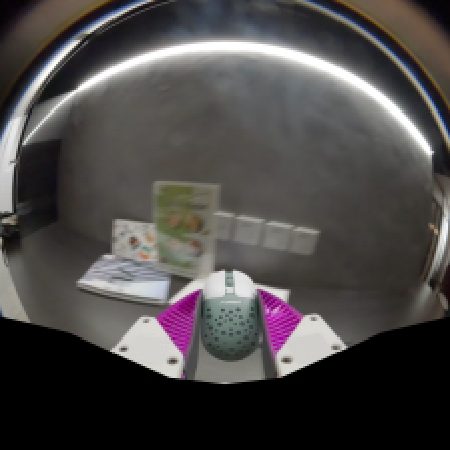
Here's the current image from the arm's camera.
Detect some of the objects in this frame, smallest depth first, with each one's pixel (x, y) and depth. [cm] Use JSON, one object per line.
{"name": "magazine", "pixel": [111, 276], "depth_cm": 47.2}
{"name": "magazine", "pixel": [181, 211], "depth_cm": 53.2}
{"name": "white wall socket", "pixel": [304, 242], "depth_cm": 57.2}
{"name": "white wall socket", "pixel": [278, 234], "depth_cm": 58.0}
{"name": "white wall socket", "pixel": [248, 230], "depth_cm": 59.1}
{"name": "white wall socket", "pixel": [223, 221], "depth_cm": 59.5}
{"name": "magazine", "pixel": [131, 240], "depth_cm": 62.2}

